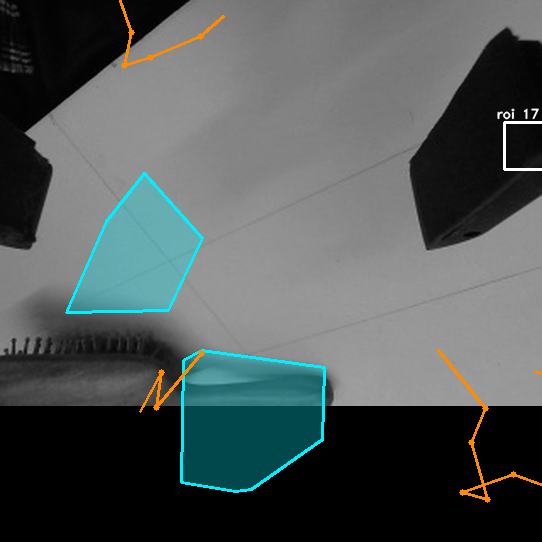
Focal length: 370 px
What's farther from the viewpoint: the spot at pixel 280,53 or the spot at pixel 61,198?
Between the spot at pixel 280,53 and the spot at pixel 61,198, the greater distance from the camera belongs to the spot at pixel 61,198.
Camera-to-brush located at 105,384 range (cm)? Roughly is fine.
From the viewpoint of this photo, the brush located at 105,384 is 23 cm away.
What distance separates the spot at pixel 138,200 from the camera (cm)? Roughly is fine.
Seen from the camera, the spot at pixel 138,200 lies at a depth of 21 cm.
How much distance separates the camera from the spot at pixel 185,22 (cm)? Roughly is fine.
In camera coordinates, the spot at pixel 185,22 has a depth of 16 cm.
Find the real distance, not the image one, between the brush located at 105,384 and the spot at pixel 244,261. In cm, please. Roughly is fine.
distance from the brush located at 105,384 to the spot at pixel 244,261 is roughly 12 cm
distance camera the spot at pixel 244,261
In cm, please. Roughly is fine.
The spot at pixel 244,261 lies at roughly 22 cm from the camera.
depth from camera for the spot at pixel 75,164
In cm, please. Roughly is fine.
The spot at pixel 75,164 has a depth from the camera of 21 cm.
